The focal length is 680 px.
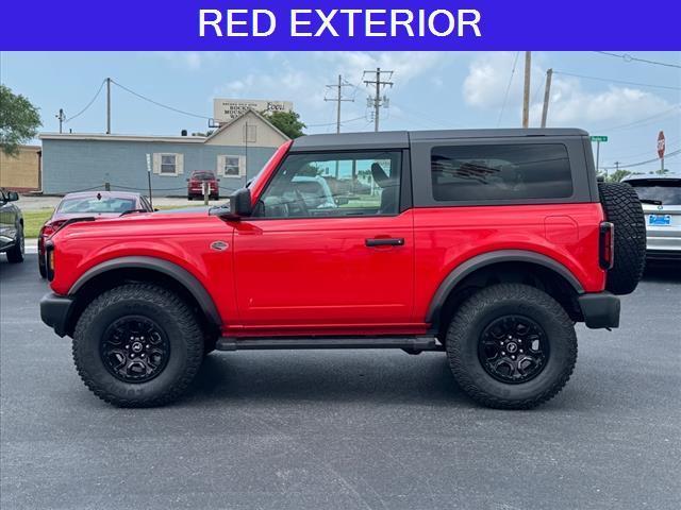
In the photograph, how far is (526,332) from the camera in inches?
186

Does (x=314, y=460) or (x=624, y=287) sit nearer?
(x=314, y=460)

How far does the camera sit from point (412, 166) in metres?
4.79

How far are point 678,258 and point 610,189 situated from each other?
5580 millimetres

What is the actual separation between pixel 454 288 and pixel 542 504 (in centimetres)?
176

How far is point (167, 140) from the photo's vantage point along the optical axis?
3641 cm

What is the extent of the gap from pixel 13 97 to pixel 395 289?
34.0m

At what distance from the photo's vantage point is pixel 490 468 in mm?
3779

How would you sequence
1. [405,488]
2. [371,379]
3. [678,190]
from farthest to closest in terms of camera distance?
[678,190], [371,379], [405,488]

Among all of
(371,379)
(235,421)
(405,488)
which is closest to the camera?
(405,488)

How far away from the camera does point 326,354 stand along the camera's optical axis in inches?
246

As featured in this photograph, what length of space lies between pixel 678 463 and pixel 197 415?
3.02 metres

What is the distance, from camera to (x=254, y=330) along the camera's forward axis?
4.88m

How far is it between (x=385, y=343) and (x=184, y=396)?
5.16 feet

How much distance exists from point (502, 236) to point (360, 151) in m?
1.17

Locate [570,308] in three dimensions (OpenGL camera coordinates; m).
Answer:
(1.72, -0.40, -5.06)

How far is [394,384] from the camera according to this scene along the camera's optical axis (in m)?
5.33

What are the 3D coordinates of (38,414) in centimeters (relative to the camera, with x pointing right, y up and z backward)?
(-209, -111, -470)

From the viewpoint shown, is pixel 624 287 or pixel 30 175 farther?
pixel 30 175

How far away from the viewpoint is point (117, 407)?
4.84m

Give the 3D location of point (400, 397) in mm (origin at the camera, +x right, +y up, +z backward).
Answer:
(444, -1056, -4996)

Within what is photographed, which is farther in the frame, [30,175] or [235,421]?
[30,175]

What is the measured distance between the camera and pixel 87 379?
479 cm
